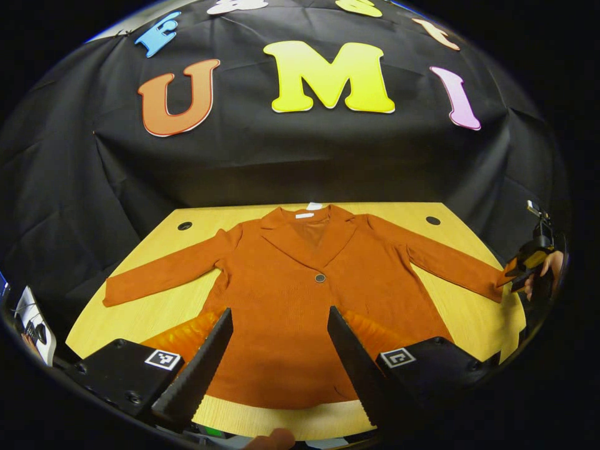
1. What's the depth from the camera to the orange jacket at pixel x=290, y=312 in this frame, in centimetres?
31cm.
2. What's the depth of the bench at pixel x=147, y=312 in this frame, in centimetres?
29cm.
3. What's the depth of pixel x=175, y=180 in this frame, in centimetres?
60cm.
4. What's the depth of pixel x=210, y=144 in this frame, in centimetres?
51cm.
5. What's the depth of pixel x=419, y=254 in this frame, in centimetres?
42cm.
